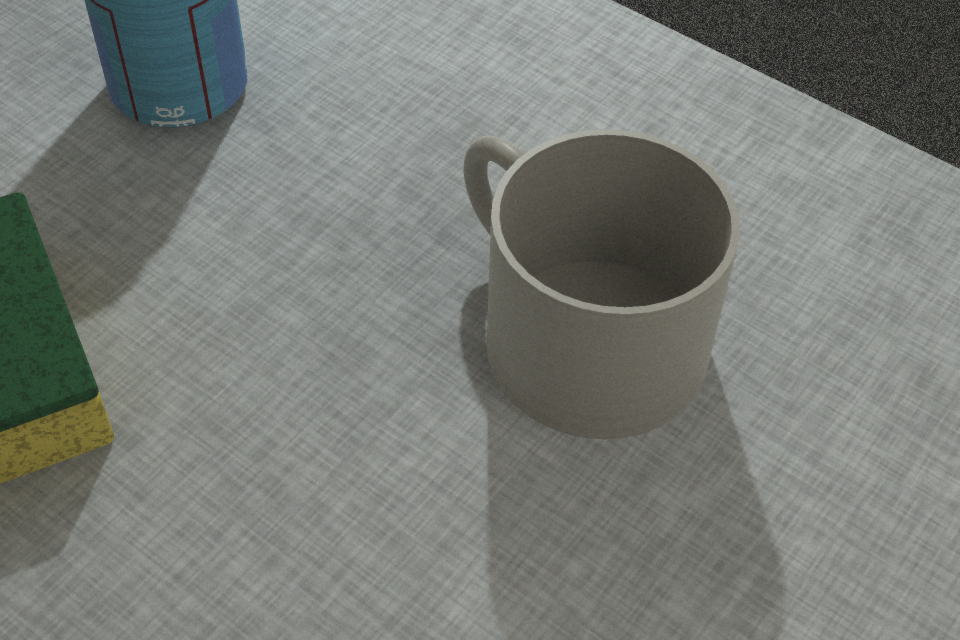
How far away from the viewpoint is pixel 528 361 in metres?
0.520

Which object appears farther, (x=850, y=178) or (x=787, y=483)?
(x=850, y=178)

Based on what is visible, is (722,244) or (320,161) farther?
(320,161)

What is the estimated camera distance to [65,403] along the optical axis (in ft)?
1.653

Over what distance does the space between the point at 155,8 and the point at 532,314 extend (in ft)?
0.716

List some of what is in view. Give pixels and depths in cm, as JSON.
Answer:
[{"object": "mug", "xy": [603, 252], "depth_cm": 58.6}]

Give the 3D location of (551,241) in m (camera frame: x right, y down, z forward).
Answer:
(0.030, -0.033, 0.574)

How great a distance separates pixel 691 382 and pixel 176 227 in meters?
0.234

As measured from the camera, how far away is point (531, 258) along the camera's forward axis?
57.5 cm

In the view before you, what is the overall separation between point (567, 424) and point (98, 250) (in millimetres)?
219

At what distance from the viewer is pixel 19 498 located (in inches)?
20.46

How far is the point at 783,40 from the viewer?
2.092 m

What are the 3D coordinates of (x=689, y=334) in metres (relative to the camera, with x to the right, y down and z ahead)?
(0.076, 0.005, 0.502)

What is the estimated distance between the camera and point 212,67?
24.34 inches

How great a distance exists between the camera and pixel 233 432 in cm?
53.9

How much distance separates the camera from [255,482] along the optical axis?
0.526 m

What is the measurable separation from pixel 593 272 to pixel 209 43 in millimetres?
196

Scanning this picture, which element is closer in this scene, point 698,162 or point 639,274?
point 698,162
